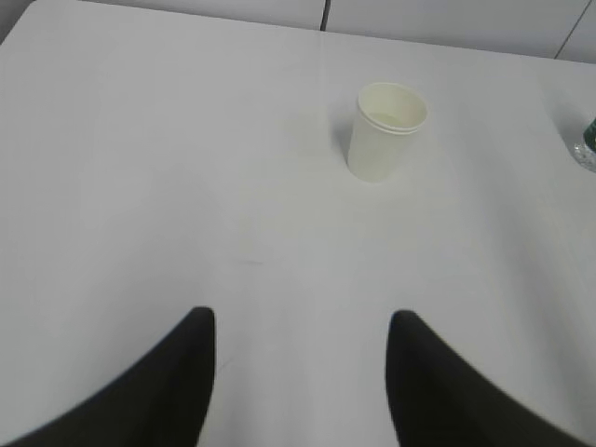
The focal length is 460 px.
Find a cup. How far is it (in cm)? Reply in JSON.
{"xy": [392, 112], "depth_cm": 46.4}
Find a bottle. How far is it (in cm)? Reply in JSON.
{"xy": [582, 154], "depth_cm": 56.1}
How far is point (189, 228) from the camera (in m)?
0.401
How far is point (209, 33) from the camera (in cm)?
61.9
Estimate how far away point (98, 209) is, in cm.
40.1
